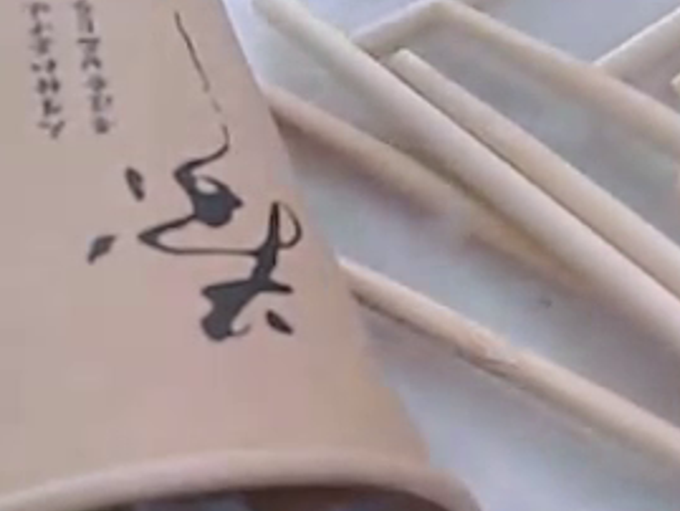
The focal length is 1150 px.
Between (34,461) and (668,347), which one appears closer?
(34,461)

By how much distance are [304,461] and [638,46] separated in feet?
0.254

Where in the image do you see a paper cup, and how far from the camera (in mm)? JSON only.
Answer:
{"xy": [109, 299], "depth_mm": 107}

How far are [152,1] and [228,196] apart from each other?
39mm

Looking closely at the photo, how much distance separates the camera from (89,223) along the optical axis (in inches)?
4.40

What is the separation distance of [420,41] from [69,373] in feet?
0.254

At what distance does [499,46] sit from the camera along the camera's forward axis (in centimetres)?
15.6

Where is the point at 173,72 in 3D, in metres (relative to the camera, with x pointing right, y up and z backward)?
(-0.020, 0.022, -0.138)

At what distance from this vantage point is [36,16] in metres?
0.140

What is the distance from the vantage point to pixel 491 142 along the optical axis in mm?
152

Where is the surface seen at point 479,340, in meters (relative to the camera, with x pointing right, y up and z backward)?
(0.017, -0.011, -0.145)

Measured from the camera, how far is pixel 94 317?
10.6cm

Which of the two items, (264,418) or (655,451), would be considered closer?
(264,418)

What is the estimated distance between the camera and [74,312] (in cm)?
10.7

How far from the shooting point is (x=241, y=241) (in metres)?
0.118

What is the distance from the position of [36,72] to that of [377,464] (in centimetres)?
6.1

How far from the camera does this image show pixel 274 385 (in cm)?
11.1
